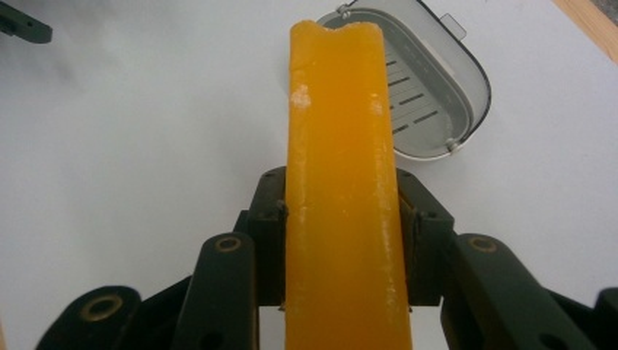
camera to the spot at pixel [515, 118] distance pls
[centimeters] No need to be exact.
approximately 25 cm
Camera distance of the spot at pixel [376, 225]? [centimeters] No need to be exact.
approximately 8 cm
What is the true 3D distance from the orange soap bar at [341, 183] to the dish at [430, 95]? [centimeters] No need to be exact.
approximately 17 cm
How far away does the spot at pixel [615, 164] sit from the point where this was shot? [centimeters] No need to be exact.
approximately 24 cm
